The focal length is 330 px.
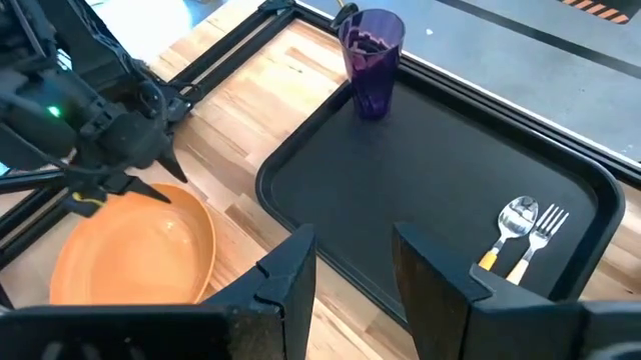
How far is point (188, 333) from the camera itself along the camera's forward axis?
0.036 metres

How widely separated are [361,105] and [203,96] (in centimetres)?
32.2

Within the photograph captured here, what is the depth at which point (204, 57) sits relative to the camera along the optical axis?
675mm

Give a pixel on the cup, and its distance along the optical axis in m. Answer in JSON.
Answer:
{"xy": [373, 60], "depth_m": 0.442}

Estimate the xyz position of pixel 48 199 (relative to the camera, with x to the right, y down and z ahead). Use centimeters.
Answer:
(-49.8, 3.2, 57.8)

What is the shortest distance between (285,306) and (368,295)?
0.402m

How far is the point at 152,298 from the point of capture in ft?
1.586

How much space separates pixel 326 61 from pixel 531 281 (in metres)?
0.509

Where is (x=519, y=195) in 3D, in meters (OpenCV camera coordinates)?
(0.285, 0.021, 0.475)

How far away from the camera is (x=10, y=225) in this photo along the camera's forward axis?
1.828 feet

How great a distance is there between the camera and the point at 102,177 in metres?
0.371

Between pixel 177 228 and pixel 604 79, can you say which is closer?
pixel 177 228

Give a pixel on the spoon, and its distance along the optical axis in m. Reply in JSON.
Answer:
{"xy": [506, 232], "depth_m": 0.452}

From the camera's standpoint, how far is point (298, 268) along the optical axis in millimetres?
73

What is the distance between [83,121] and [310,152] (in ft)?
1.048

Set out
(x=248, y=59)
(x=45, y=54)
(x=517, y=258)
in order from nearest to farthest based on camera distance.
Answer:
(x=45, y=54)
(x=517, y=258)
(x=248, y=59)

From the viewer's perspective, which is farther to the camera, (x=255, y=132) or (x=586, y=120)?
(x=586, y=120)

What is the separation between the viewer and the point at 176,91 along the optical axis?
2.060ft

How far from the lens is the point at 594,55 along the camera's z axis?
158.1 centimetres
